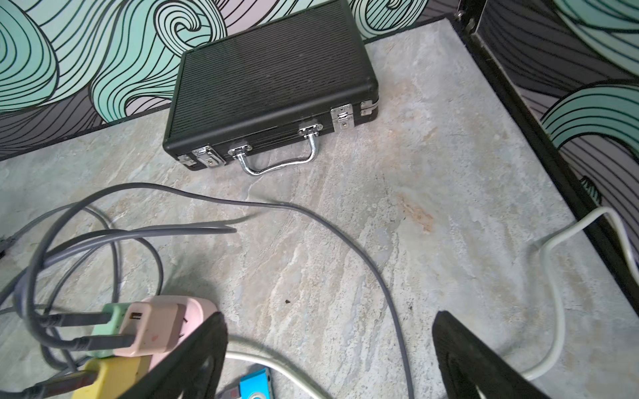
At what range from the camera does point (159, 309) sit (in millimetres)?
215

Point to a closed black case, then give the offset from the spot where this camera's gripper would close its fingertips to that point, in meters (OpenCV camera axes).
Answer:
(272, 79), offset (-0.075, -0.206, 0.224)

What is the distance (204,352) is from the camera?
0.269 ft

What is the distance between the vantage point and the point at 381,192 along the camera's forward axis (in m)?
0.293

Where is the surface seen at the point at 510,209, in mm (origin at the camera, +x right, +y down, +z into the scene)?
(214, 13, 259)

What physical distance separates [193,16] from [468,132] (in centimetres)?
46.6

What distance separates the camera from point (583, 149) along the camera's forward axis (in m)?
0.257

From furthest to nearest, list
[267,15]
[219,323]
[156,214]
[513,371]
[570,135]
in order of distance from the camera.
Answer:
[267,15], [156,214], [570,135], [219,323], [513,371]

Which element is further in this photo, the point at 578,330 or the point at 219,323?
the point at 578,330

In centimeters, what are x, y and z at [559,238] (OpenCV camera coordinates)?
(24.8, 4.1, 23.7)

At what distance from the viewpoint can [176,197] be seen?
1.137 feet

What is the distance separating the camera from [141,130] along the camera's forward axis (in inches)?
16.85

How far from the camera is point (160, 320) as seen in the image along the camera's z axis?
21.6cm

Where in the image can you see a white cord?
(558, 315)

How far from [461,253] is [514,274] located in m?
0.051

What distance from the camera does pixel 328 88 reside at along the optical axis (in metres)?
0.291

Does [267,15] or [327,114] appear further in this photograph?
[267,15]

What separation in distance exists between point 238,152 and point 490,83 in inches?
15.14

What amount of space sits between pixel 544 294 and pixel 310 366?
243 mm
